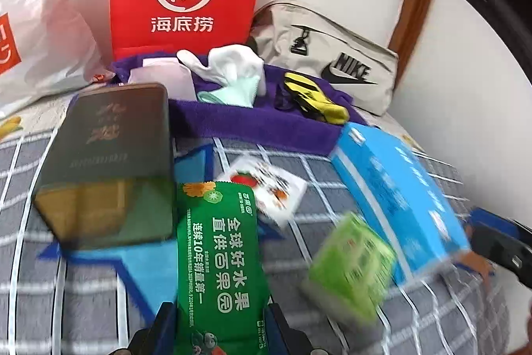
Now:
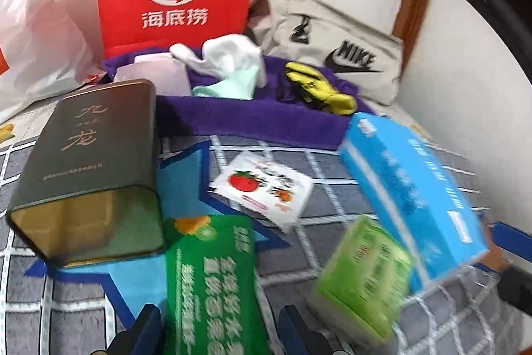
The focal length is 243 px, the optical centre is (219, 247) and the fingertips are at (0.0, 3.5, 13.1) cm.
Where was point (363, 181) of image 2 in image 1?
[352, 184]
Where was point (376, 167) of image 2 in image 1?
[365, 172]
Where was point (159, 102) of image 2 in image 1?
[170, 105]
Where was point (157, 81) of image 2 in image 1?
[167, 86]
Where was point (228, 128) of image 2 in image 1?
[230, 133]
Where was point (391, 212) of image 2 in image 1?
[377, 212]
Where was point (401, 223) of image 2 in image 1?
[385, 222]
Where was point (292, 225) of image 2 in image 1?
[287, 220]
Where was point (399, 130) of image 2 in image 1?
[388, 139]
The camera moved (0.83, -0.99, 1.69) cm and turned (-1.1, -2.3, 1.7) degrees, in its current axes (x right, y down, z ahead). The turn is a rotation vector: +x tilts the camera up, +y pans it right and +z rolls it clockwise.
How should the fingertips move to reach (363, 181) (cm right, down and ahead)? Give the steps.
In image 1: (352, 184)
Lens distortion: too large to triangulate
Depth ≈ 18.6 cm
Right of the camera ≈ 13.0 cm
Down from the camera ≈ -6.0 cm
Offset = (right, down, depth) - fingertips = (13.0, -6.0, 18.6) - (0.0, 3.5, 13.1) = (13.0, -9.5, 5.5) cm
Between the fingers? no
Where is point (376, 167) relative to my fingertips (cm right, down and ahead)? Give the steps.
In image 1: (365, 172)
Lens distortion: too large to triangulate
Depth ≈ 16.3 cm
Right of the camera ≈ 13.1 cm
Down from the camera ≈ -6.7 cm
Offset = (right, down, depth) - fingertips = (13.1, -6.7, 16.3) - (0.0, 3.5, 13.1) = (13.1, -10.2, 3.2) cm
Between the fingers? no
